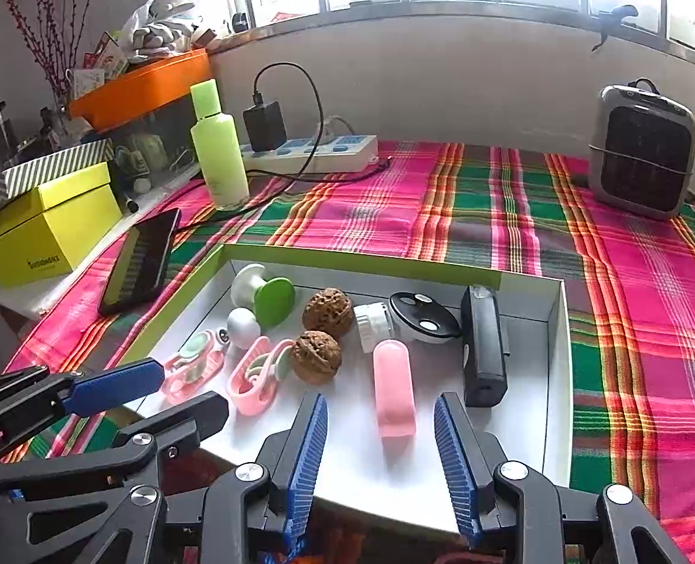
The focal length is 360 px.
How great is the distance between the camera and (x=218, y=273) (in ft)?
0.876

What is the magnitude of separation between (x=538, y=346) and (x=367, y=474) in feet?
0.402

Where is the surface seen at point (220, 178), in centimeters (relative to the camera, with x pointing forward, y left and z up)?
(38.0, 14.5, 11.8)

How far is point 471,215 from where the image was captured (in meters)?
0.311

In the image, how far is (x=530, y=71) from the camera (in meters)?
0.423

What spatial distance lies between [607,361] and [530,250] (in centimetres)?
11.2

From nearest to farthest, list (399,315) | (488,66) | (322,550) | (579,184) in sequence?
(322,550) < (399,315) < (579,184) < (488,66)

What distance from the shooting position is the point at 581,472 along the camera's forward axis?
12.8 centimetres

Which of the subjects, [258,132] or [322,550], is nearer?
[322,550]

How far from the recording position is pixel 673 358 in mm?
158

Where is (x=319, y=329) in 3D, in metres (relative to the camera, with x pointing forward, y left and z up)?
(0.208, 0.017, -0.027)

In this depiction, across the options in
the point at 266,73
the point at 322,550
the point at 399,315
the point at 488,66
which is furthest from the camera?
the point at 266,73

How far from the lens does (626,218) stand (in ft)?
0.938

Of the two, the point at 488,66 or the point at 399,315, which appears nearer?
the point at 399,315

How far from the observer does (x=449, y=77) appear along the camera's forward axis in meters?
0.479

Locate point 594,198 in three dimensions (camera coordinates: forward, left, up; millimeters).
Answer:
(320, -266, 98)

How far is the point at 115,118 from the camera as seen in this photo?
1.538 feet

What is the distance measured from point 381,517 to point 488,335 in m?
0.103

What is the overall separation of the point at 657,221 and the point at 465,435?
1.220 ft

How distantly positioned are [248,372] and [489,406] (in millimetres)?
132

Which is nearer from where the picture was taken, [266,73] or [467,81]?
[467,81]

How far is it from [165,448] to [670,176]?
0.435m

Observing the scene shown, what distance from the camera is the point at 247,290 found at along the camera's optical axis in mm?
234
